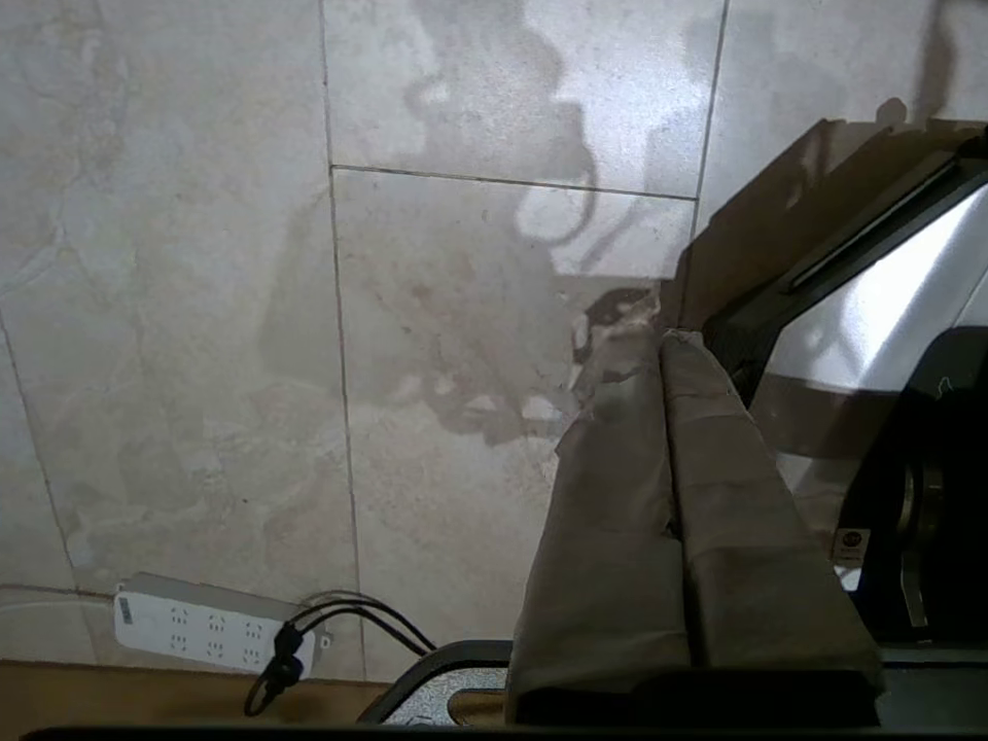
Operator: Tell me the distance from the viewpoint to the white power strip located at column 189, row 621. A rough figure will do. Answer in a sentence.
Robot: The distance between the lens and the white power strip located at column 189, row 621 is 0.78 m.
